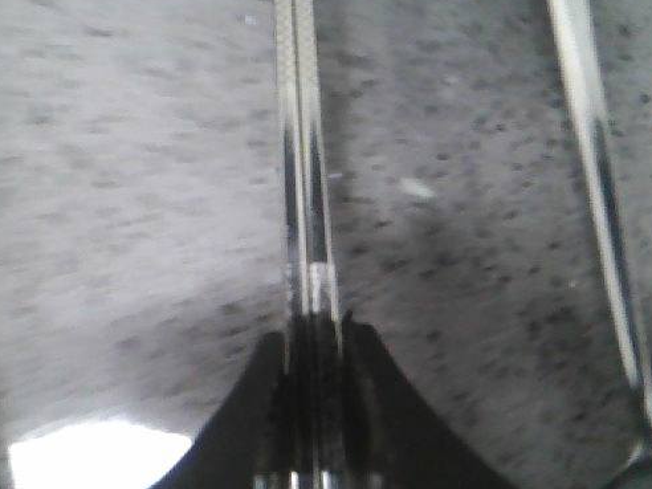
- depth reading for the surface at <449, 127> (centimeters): 14
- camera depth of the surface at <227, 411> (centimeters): 9
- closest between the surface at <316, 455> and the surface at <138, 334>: surface at <316, 455>
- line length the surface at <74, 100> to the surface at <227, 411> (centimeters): 9
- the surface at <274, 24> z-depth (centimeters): 15
